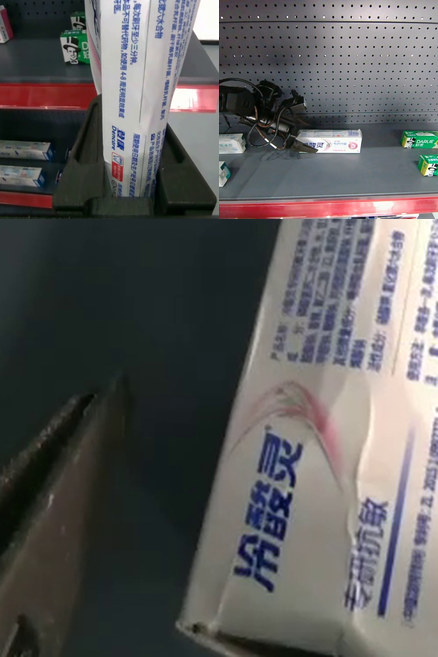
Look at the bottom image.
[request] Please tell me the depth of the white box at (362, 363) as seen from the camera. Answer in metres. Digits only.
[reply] 0.094
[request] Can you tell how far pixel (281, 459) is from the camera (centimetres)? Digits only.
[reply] 9.5
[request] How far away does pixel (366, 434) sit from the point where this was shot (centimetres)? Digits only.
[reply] 9.2
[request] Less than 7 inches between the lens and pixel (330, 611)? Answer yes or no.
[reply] Yes
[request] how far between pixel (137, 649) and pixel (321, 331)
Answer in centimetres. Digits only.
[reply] 9.6
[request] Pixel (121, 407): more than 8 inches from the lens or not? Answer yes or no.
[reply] No
